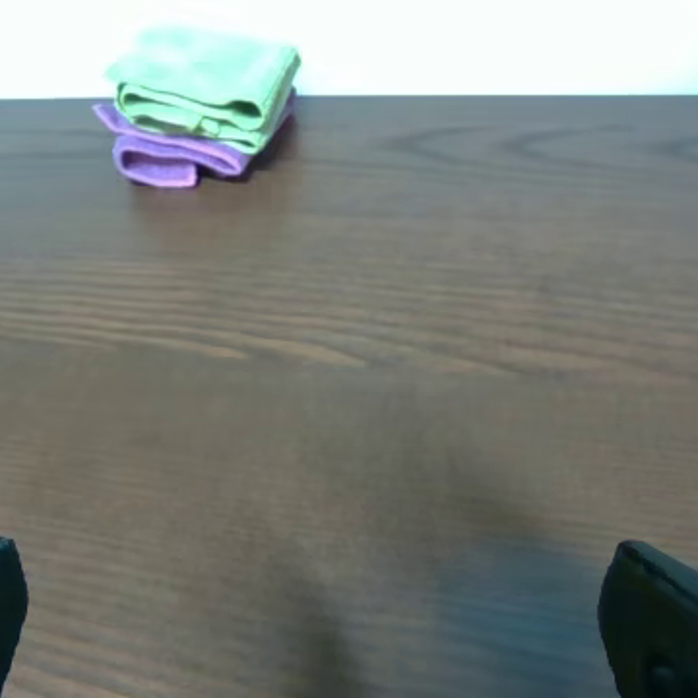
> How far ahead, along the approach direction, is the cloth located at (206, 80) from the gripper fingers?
424 millimetres.
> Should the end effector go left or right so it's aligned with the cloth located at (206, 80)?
Left.
